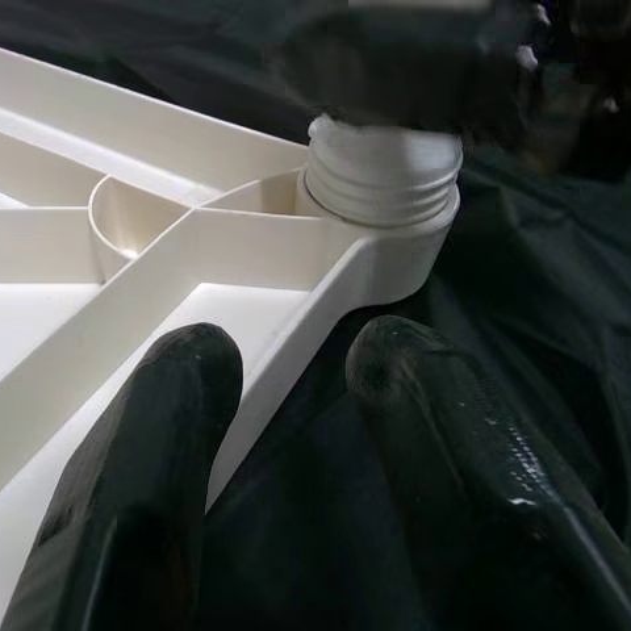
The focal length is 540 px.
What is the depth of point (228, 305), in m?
0.172
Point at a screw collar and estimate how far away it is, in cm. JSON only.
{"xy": [380, 178], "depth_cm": 14.8}
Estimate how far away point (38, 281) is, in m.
0.176
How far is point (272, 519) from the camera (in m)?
0.121
